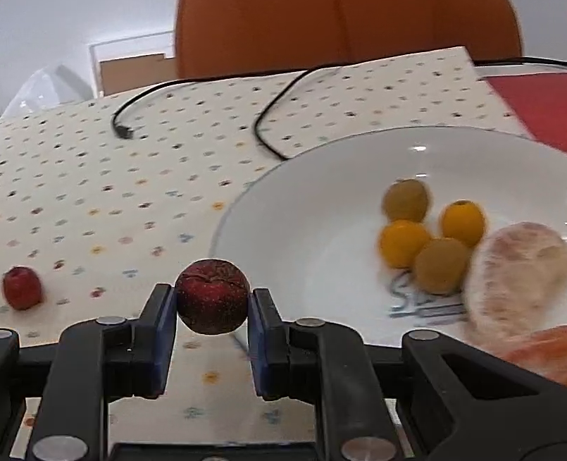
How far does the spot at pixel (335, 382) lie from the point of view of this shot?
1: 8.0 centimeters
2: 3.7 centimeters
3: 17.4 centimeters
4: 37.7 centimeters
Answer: 1
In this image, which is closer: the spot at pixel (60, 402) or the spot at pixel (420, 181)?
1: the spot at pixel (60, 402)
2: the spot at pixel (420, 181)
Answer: 1
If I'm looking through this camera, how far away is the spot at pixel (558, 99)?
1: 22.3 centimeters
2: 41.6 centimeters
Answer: 2
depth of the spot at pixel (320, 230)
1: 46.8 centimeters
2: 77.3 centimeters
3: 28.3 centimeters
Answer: 3
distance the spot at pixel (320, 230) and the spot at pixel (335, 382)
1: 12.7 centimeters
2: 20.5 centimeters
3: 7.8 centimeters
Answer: 2
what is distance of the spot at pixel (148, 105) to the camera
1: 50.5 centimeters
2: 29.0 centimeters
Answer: 1
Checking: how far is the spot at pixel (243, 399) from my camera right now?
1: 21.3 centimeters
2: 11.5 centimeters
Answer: 1
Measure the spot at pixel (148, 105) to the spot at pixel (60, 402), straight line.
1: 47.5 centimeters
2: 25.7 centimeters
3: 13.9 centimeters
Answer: 1
